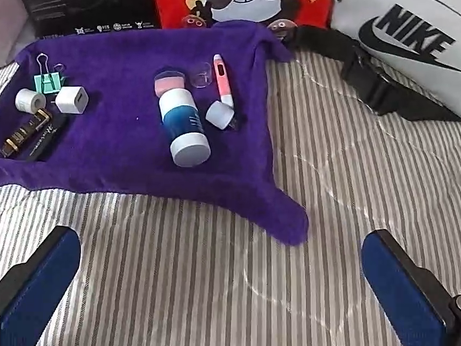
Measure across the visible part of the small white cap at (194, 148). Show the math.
Actual span ≈ 3.4 cm
Opposite edges: (172, 156), (208, 144)
Apparent span = sqrt((208 - 172)^2 + (156 - 144)^2) = 38 px
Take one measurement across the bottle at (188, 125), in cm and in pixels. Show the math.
Actual span ≈ 3.3 cm
Opposite edges: (167, 133), (201, 122)
Apparent span = sqrt((201 - 167)^2 + (133 - 122)^2) = 36 px
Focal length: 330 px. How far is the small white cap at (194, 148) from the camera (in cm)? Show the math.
Distance = focal length * actual span / apparent span = 330 * 3.4 / 38 = 29.5 cm
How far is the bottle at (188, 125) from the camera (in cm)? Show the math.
Distance = focal length * actual span / apparent span = 330 * 3.3 / 36 = 30.2 cm
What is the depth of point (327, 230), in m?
0.272
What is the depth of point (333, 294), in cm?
23.8
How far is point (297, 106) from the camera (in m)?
0.360
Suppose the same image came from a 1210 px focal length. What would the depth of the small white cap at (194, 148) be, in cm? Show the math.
Distance = focal length * actual span / apparent span = 1210 * 3.4 / 38 = 108.3 cm
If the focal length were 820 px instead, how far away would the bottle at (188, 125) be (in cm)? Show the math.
Distance = focal length * actual span / apparent span = 820 * 3.3 / 36 = 75.2 cm
